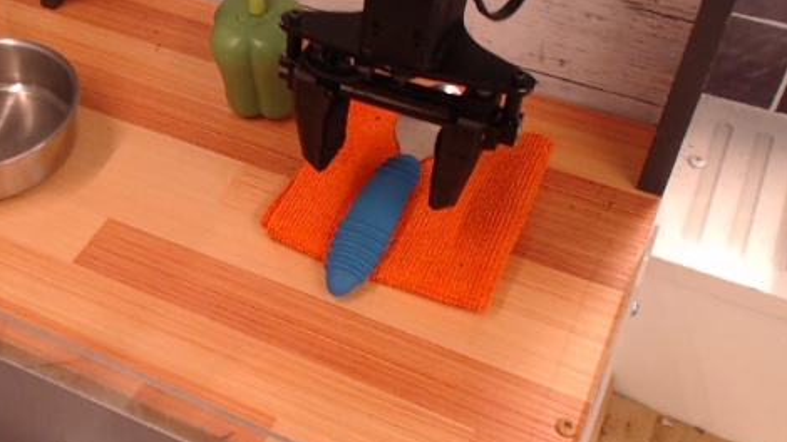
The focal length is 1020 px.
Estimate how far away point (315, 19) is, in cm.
40.8
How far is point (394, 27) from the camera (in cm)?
37.7
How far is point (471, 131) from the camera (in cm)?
38.5
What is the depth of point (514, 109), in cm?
38.6
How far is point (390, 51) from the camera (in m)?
0.384
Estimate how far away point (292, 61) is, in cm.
41.8
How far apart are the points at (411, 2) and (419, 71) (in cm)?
2.9
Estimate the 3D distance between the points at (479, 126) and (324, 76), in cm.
6.6
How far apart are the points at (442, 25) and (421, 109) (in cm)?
3.7
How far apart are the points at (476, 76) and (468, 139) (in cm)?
2.5
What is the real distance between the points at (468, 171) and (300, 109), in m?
0.072
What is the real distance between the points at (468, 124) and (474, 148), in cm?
1.1
